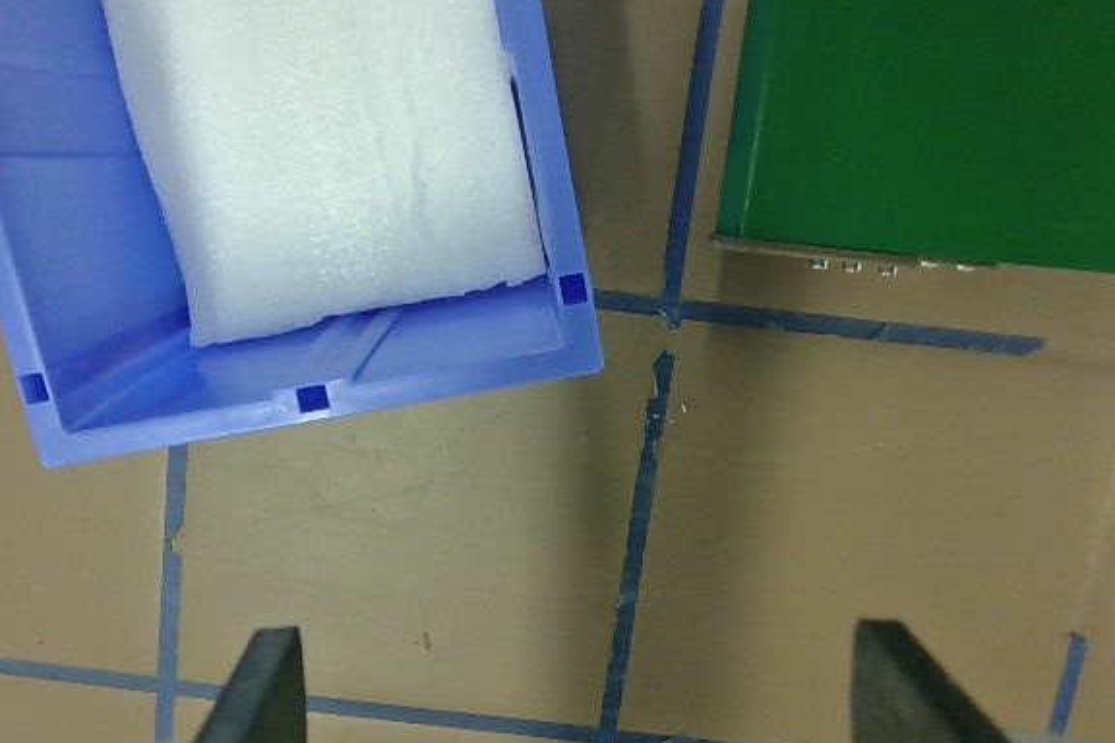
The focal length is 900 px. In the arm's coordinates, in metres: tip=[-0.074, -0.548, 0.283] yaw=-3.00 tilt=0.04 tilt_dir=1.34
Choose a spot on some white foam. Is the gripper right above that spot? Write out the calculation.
White foam: at (299, 8)
Spot straight below the gripper: (537, 352)
Error right in the picture: about -0.102 m
Error up in the picture: about 0.160 m
Picture right, in the arm's axes = (cos(yaw), sin(yaw)) = (cos(-3.00), sin(-3.00)) = (-0.990, -0.141)
Picture up, in the arm's axes = (-sin(yaw), cos(yaw)) = (0.141, -0.990)
Move = error right * picture right + error up * picture up = -0.102 * (-0.990, -0.141) + 0.160 * (0.141, -0.990) = (0.124, -0.144) m
Goal = tip + move = (-0.074, -0.548) + (0.124, -0.144) = (0.050, -0.692) m
Length of the move = sqrt(0.124^2 + (-0.144)^2) = 0.190 m
Lined up (within 0.02 m)? 0.190 >= 0.02, so no
